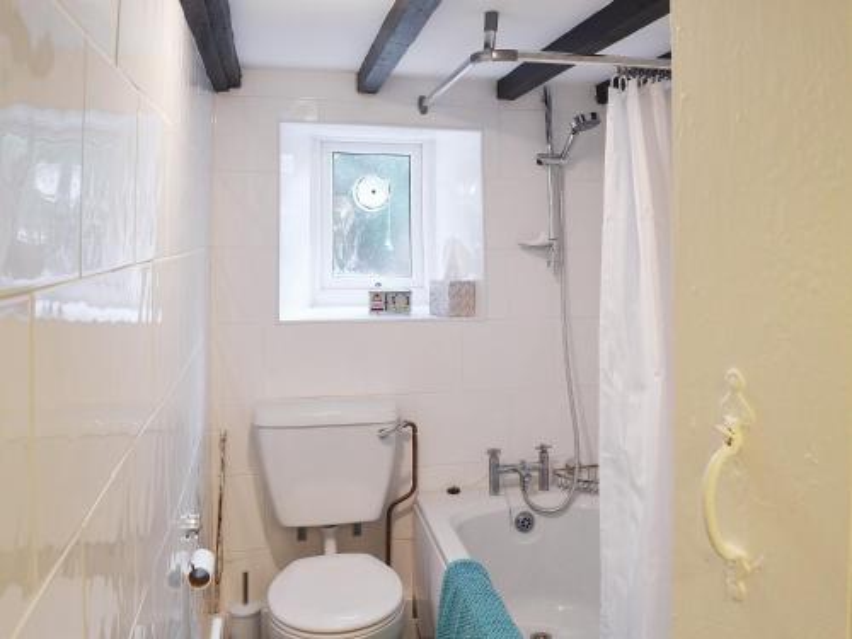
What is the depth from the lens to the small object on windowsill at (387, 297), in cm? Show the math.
Edges: (368, 298), (411, 298)
Actual span parallel to the image plane ≈ 15.5 cm
Span in the image = 411 - 368 = 43 px
Focal length ≈ 690 px
Distance from the camera = focal length × actual span / span in the image = 690 × 15.5 / 43 = 248.7 cm
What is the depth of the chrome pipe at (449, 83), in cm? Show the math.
Edges: (417, 110), (475, 53)
Actual span parallel to the image plane ≈ 25.1 cm
Span in the image = √((475 - 417)² + (110 - 53)²) = 81 px
Distance from the camera = focal length × actual span / span in the image = 690 × 25.1 / 81 = 213.8 cm
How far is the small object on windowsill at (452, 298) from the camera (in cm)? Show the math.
Edges: (429, 298), (476, 298)
Actual span parallel to the image plane ≈ 16.8 cm
Span in the image = 476 - 429 = 47 px
Distance from the camera = focal length × actual span / span in the image = 690 × 16.8 / 47 = 246.6 cm
